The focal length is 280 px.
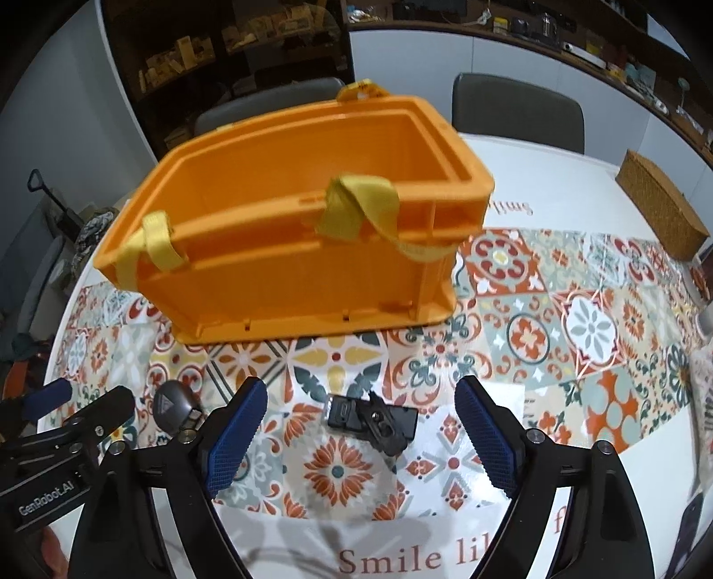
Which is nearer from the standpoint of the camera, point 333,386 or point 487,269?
point 333,386

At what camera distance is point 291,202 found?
0.130 m

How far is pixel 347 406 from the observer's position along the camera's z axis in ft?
0.647

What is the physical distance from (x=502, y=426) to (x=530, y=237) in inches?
12.08

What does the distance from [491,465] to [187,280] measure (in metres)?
0.208

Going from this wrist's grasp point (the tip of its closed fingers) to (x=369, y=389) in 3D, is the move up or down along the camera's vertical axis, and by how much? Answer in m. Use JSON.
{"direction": "down", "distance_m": 0.032}

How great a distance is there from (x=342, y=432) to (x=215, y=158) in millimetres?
311

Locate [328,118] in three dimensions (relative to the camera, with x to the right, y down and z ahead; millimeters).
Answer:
(-33, -191, 231)

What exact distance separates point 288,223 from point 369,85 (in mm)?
189

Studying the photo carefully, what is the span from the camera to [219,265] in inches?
6.12

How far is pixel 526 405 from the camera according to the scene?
19.8cm

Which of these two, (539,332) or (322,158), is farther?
(322,158)

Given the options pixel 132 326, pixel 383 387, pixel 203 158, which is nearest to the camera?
pixel 383 387

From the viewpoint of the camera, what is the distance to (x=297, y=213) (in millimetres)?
128

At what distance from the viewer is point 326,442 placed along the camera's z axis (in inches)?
7.93

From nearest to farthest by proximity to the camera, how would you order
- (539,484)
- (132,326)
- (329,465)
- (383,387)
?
(539,484), (329,465), (383,387), (132,326)

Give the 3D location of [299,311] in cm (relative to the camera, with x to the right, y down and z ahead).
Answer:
(-5.3, 0.4, 23.6)

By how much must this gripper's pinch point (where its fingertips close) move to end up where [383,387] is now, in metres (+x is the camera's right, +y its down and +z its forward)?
(0.018, 0.031, 0.093)

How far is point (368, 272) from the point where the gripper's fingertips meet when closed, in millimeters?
84

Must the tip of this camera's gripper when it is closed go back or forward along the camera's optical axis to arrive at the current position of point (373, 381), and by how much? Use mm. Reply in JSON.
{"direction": "forward", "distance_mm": 97}

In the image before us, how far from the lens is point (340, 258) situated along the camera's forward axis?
169 millimetres

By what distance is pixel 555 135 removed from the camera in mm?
434

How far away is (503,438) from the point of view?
70 millimetres

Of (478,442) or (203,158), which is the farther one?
(203,158)

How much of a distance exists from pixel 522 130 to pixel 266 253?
626mm

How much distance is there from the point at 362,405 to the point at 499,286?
187 millimetres

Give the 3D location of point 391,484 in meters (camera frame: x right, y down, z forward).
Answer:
(0.024, 0.137, 0.179)
